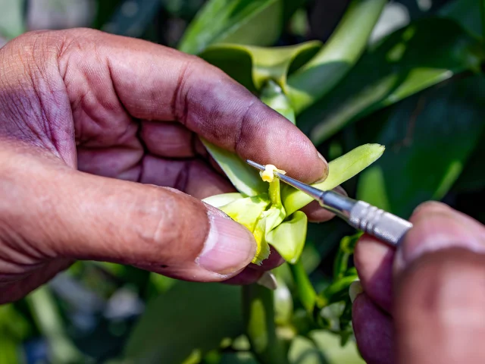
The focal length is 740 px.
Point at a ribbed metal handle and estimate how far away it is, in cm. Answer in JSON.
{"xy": [378, 223], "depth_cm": 21.7}
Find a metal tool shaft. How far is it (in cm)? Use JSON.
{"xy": [353, 211], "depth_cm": 22.2}
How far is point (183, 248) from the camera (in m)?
0.223
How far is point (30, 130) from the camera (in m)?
0.252
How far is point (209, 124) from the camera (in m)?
0.289
